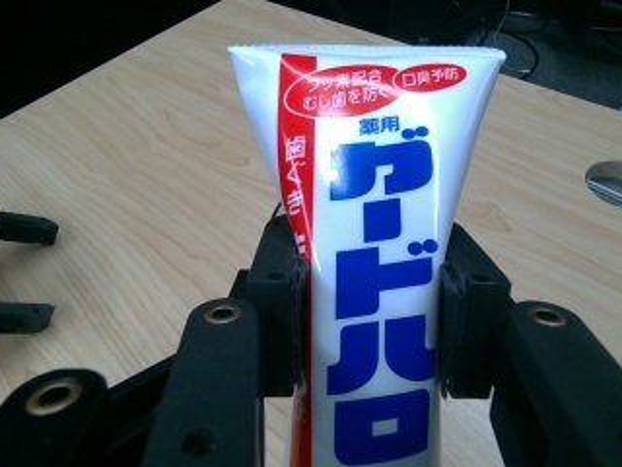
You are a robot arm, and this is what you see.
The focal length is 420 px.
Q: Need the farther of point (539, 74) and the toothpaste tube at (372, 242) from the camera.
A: Point (539, 74).
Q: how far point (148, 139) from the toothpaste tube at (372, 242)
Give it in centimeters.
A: 39.0 cm
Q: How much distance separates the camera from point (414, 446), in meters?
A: Looks like 0.087 m.
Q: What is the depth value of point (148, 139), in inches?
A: Maybe 16.5 in.
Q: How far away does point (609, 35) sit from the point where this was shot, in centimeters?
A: Depth: 151.5 cm.
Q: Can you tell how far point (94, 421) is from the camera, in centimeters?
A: 5.6 cm.
